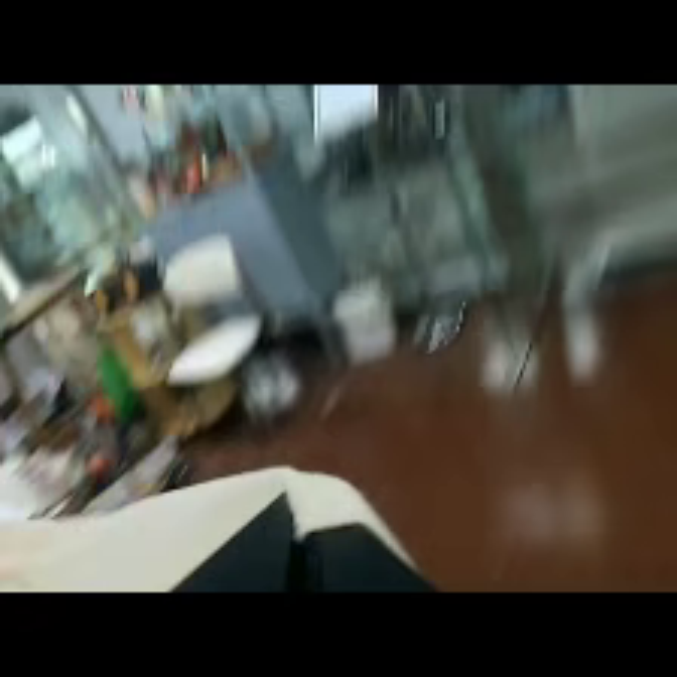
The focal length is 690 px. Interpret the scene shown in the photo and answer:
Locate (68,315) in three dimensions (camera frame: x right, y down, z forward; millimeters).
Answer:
(-807, -220, 2474)

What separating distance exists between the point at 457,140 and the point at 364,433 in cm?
123.2

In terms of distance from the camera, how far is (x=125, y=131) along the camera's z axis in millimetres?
2938

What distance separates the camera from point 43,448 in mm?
2561

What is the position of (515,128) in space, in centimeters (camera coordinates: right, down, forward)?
(81.2, -91.6, 255.3)

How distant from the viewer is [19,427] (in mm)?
2648

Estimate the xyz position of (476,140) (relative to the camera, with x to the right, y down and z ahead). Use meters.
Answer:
(0.674, -0.879, 2.574)

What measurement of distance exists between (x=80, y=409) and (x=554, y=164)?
1.97m

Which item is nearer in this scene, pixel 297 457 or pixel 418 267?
pixel 297 457

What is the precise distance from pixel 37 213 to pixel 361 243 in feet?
4.98

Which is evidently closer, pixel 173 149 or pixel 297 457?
pixel 297 457

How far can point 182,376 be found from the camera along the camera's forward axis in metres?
2.24

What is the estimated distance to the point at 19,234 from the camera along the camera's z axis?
319.7cm

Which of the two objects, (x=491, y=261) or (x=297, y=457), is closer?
(x=297, y=457)

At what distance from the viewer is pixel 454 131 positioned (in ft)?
8.40

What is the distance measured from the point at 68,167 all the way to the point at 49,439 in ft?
4.22

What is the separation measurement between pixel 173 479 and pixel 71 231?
1.62m

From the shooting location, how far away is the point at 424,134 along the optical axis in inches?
102.30

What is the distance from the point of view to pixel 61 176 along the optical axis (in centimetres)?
313.1

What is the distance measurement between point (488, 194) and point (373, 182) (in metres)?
0.44

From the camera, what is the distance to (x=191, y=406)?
2370 mm
